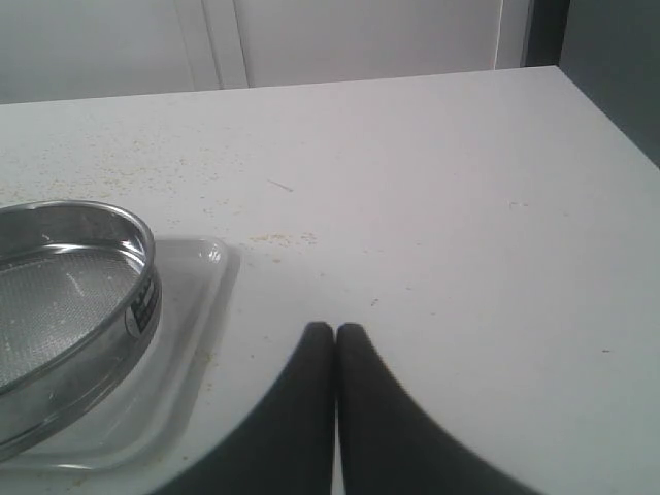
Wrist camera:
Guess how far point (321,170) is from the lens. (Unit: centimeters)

50.9 cm

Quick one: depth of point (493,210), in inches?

17.0 in

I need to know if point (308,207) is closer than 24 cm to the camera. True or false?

false

